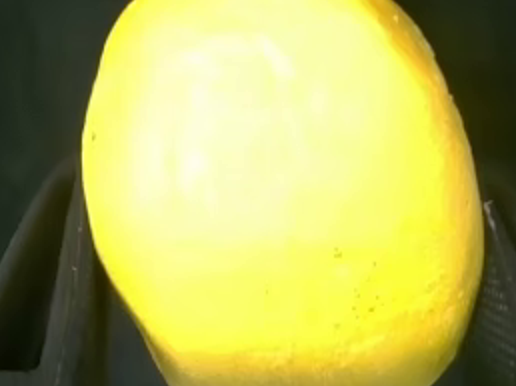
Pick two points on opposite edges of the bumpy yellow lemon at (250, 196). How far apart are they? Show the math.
Real size ≈ 5.7 cm
Opposite edges: (103, 258), (454, 111)
Apparent size = √((454 − 103)² + (258 − 111)²) = 381 px
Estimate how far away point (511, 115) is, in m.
0.12
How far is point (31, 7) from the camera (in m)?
0.12
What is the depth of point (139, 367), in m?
0.15
